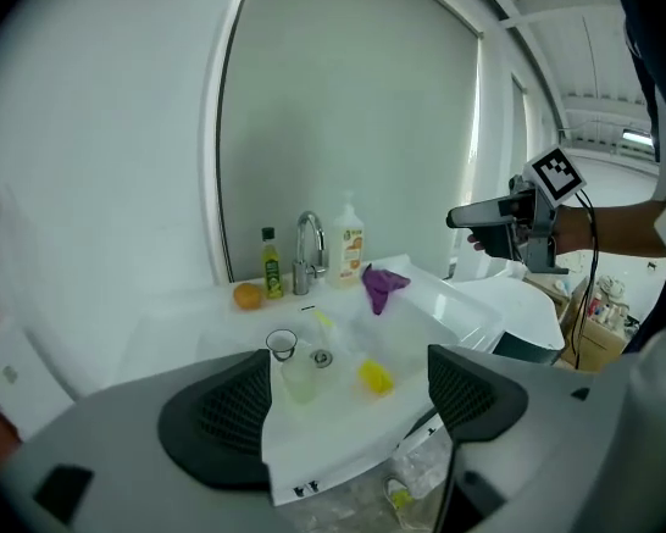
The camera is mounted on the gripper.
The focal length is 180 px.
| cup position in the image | <282, 345> |
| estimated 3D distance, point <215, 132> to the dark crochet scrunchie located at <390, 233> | No dark crochet scrunchie in this image |
